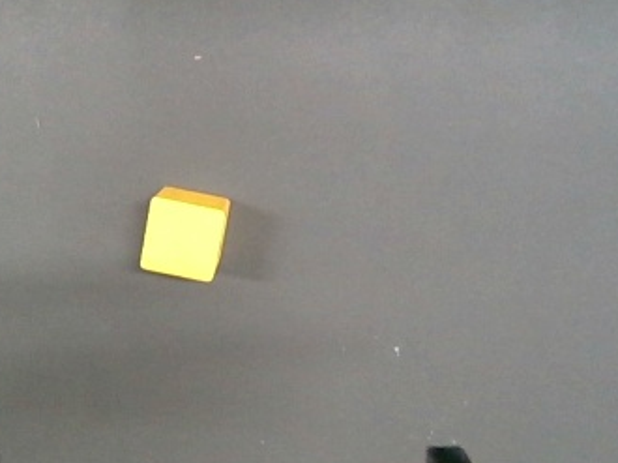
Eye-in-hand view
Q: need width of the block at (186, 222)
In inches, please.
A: Looks like 2.0 in.
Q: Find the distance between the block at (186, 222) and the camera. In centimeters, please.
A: I'd estimate 47.9 cm.
